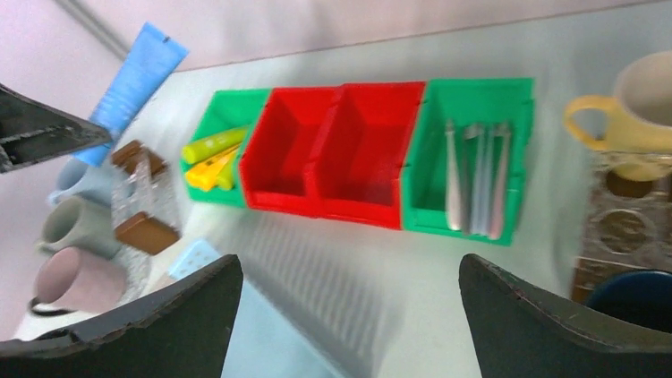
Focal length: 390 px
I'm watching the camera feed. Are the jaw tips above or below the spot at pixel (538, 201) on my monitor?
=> below
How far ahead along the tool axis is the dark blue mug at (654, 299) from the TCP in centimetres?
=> 4.9
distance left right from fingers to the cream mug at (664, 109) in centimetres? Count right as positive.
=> +28.7
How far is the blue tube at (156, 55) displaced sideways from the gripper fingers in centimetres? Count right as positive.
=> -19.5
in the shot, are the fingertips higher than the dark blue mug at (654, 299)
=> yes
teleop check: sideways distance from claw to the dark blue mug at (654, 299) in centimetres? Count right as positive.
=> +22.5
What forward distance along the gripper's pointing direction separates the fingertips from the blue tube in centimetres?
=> 28.6
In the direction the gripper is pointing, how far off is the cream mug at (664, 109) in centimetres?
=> 21.5
